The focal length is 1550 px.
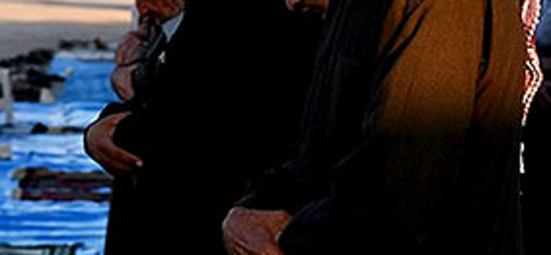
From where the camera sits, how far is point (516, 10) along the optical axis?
2275 mm

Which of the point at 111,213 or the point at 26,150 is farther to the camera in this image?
the point at 26,150

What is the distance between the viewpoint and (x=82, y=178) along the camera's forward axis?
975 centimetres

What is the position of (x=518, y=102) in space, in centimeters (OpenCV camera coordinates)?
(36, -4, 230)

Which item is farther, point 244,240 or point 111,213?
point 111,213

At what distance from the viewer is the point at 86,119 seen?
1300cm

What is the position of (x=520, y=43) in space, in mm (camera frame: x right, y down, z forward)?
(356, -122, 2287)

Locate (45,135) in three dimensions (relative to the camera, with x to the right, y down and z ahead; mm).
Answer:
(-1800, 63, 12073)

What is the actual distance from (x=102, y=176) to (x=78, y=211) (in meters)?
1.16

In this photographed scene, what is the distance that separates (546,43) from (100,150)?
12.4 feet

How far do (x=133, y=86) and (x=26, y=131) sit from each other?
8.61 meters

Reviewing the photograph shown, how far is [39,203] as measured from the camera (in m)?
8.88

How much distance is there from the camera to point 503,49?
7.39 ft

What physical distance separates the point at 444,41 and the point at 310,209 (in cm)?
32

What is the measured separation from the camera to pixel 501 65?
89.0 inches

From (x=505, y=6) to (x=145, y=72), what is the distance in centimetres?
166

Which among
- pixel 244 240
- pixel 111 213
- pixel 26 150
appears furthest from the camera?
pixel 26 150

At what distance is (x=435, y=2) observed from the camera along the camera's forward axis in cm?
220

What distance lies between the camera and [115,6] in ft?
122

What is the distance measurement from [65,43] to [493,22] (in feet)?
63.1

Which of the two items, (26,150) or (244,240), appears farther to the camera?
(26,150)

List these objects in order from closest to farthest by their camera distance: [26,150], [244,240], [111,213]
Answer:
[244,240] → [111,213] → [26,150]

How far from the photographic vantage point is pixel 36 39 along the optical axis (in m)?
24.0
